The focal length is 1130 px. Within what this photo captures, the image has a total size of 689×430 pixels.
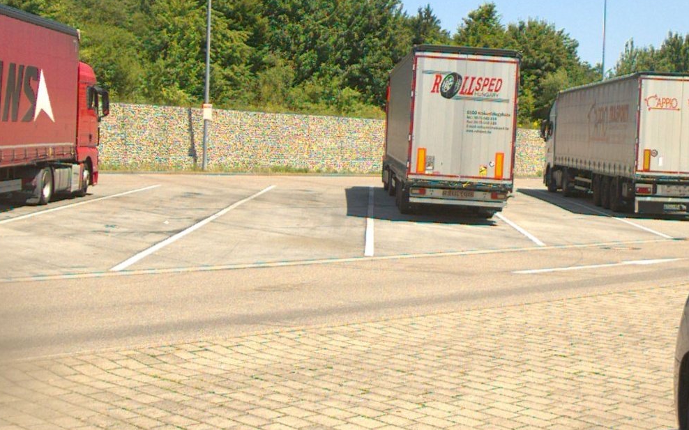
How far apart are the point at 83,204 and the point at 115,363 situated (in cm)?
2039

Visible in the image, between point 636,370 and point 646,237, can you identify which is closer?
point 636,370

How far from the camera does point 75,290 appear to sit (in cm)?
1306

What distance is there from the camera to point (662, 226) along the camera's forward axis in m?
28.8

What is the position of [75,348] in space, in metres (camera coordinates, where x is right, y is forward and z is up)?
(-2.10, 8.96, -1.00)

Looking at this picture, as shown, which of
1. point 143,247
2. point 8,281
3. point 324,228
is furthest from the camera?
point 324,228

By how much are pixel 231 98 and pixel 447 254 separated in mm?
33702

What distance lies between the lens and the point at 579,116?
40.4 metres

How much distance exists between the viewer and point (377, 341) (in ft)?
29.1

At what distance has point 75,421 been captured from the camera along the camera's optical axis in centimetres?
602

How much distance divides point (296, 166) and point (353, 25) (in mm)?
10160

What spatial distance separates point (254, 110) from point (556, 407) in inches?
1837

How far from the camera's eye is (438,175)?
87.2ft

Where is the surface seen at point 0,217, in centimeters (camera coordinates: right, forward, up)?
(-685, 2278, -5)

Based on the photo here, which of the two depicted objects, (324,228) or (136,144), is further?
(136,144)

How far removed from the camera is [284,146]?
52.0 m

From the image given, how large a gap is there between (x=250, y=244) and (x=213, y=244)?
67 centimetres

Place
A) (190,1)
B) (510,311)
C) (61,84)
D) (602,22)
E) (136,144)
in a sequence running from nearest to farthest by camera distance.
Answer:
(510,311) < (61,84) < (136,144) < (190,1) < (602,22)

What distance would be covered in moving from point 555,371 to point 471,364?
1.94 feet

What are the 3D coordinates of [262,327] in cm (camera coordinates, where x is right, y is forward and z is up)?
(-72, 1003, -94)

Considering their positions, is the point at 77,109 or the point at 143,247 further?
the point at 77,109

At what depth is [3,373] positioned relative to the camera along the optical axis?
712cm

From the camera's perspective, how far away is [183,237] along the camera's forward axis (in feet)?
67.8
